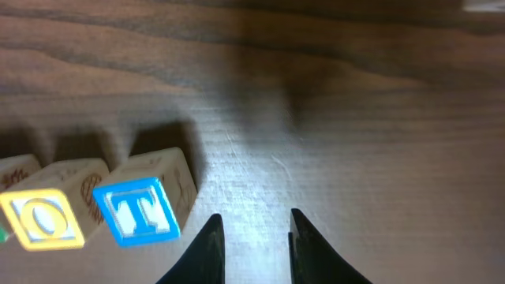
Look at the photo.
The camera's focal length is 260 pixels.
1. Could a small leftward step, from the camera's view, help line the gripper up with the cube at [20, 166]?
Yes
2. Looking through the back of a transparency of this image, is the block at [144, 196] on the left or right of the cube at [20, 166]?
Left
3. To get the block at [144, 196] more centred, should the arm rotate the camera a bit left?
Yes
